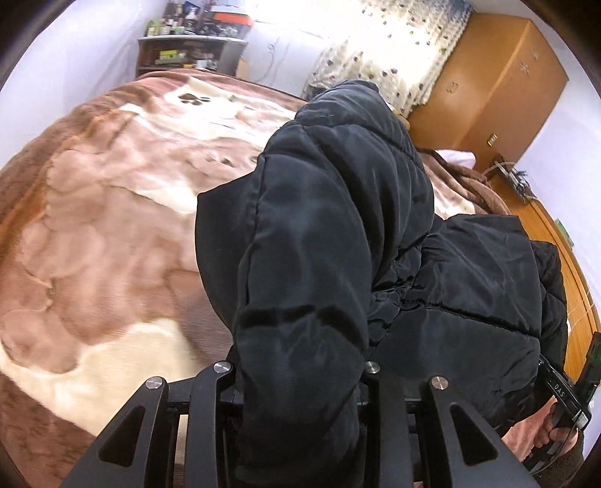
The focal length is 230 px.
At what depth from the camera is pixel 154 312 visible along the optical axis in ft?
0.759

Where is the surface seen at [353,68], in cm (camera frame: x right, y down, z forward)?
(42.6, -149.8, 127.7)

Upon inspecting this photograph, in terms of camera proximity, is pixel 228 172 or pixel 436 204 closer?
pixel 228 172

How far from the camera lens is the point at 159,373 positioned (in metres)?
0.195

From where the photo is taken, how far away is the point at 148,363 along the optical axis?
195 mm

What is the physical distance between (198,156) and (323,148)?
403 mm

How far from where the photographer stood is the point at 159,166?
1.132 feet

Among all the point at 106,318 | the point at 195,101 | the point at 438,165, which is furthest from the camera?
the point at 438,165

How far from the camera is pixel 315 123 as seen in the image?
0.349ft

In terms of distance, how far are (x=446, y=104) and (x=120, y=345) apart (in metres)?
1.915

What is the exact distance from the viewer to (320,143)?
10.1cm

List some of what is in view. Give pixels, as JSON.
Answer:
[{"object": "brown blanket", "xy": [94, 244]}, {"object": "black puffer jacket", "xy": [338, 263]}]

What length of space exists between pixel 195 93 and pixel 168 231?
0.672 m

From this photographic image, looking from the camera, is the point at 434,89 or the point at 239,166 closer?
the point at 239,166

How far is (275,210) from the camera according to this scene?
86 mm

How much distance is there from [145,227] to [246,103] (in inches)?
26.13

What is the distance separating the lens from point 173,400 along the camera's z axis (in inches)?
2.34

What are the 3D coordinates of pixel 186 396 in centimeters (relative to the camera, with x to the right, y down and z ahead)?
(-3.8, 4.6, 6.3)
